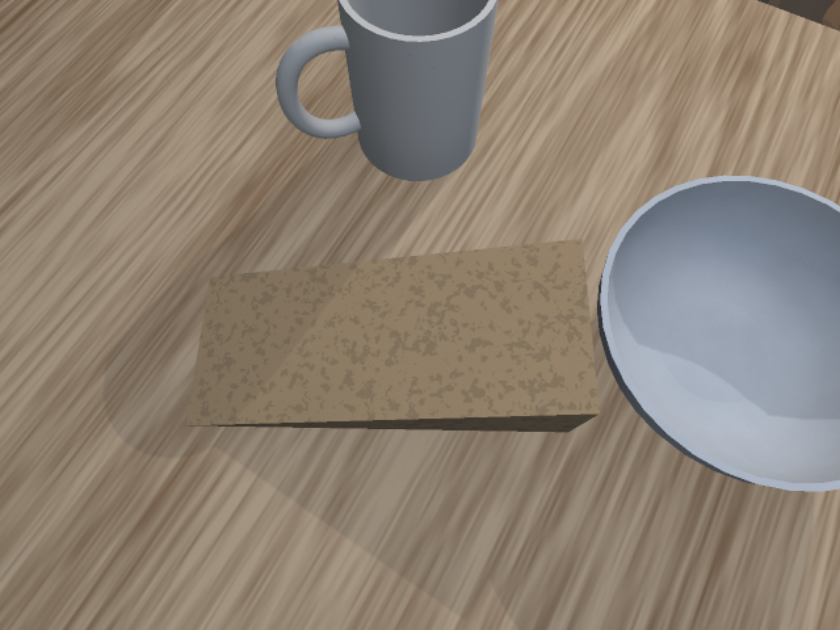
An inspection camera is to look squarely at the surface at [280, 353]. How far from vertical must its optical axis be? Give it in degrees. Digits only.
15

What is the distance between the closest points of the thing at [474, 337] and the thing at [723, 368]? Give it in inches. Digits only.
0.2

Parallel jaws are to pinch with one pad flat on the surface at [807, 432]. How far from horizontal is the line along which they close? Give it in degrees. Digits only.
45

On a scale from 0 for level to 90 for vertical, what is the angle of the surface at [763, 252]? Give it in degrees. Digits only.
45

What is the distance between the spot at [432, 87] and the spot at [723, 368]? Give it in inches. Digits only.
7.6

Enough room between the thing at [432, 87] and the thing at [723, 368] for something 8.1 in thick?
no

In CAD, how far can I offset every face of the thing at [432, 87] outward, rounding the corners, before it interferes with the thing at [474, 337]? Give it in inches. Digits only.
2.4

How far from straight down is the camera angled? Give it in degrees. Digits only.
21

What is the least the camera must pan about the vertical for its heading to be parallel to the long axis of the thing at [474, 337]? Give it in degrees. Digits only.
90

